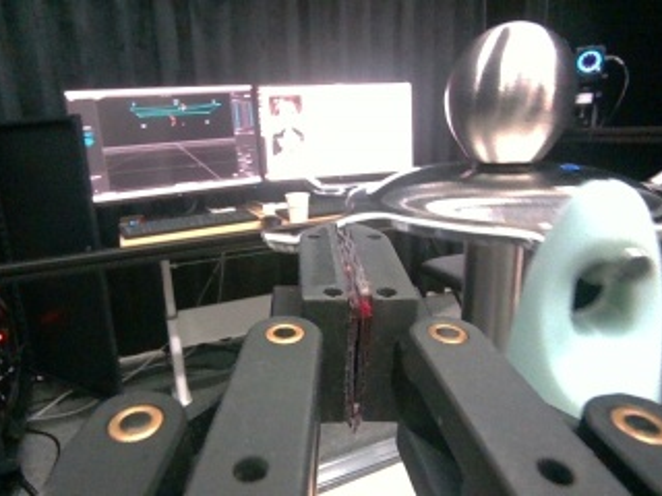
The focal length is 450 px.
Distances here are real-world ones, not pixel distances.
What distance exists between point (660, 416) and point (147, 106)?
156.4 centimetres

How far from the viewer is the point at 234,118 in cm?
154.0

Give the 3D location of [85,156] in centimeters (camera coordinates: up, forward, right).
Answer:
(28.3, 132.2, -75.2)

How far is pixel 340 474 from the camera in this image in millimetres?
596

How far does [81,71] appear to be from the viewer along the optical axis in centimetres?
167.3

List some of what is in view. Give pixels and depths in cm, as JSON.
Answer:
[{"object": "ball knob", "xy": [512, 94], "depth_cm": 11.6}]

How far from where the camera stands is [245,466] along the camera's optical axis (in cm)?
4.8

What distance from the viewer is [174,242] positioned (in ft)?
3.337

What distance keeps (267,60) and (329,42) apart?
31.4cm

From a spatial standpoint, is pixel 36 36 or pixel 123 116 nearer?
pixel 123 116

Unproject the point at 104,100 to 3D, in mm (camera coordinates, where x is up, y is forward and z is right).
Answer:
(460, 1342, -704)

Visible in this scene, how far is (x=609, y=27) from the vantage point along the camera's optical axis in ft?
4.181

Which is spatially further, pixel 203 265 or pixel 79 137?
pixel 203 265

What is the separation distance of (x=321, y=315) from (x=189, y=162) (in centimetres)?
152.5

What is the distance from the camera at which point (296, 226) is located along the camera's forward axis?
3.989ft

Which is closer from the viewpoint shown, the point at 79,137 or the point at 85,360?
the point at 79,137

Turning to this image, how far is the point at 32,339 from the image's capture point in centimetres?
175.3

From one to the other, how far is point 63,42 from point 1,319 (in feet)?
3.569
